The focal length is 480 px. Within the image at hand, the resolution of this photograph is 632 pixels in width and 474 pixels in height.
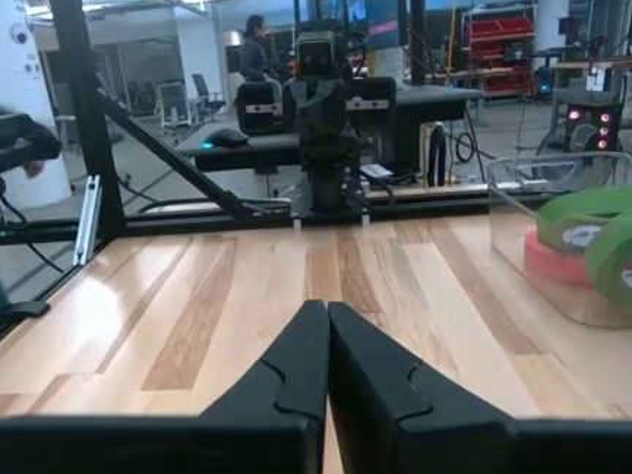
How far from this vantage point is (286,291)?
0.548 m

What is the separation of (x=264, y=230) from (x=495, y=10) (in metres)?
4.980

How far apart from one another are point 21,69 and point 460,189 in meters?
4.079

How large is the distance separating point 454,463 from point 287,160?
1.166 m

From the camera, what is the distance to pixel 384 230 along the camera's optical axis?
727 millimetres

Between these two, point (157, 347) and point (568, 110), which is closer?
point (157, 347)

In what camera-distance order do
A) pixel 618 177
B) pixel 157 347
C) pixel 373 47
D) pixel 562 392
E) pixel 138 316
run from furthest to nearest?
pixel 373 47 > pixel 618 177 > pixel 138 316 > pixel 157 347 > pixel 562 392

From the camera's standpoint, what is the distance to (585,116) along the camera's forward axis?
4704mm

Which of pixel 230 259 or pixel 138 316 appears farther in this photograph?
pixel 230 259

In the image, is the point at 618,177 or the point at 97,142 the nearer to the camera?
the point at 618,177

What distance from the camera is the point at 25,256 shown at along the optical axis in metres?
0.759

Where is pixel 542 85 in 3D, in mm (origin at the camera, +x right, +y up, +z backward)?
(2326, 1566, -5076)

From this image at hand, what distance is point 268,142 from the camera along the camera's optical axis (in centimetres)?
119.1

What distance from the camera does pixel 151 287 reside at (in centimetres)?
58.3

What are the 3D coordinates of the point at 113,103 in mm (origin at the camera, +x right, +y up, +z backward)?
(-310, 205, -706)

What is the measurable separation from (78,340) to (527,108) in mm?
5478

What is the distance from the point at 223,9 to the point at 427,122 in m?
4.063

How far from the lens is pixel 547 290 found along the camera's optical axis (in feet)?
1.628

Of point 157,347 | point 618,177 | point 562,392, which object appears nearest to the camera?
point 562,392

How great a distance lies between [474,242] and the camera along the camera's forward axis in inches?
25.83

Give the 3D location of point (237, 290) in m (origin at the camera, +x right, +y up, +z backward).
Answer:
(-0.093, -0.063, -0.559)

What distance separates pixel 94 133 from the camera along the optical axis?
0.714 m

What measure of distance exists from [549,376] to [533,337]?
56 millimetres
